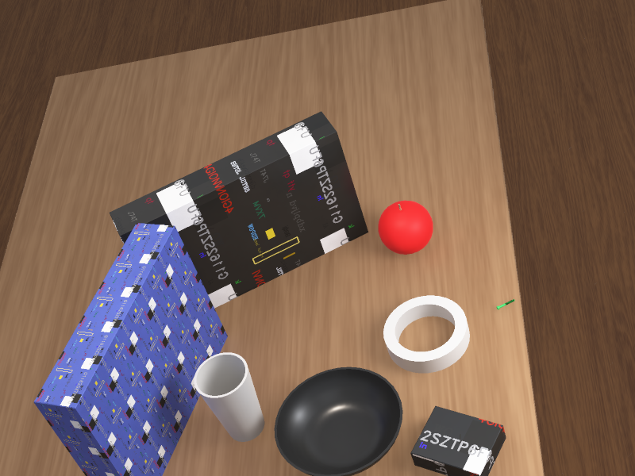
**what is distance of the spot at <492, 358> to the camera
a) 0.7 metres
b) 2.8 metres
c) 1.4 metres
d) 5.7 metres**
c

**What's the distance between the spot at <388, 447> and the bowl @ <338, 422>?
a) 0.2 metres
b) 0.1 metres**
b

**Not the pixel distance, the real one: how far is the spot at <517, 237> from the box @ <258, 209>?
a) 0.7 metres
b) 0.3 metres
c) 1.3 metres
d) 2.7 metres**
c

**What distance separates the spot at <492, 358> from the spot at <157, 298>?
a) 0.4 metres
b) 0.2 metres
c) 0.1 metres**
a

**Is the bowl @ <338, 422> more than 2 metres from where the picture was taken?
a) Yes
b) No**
b

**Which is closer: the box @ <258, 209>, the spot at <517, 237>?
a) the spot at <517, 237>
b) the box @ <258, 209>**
b

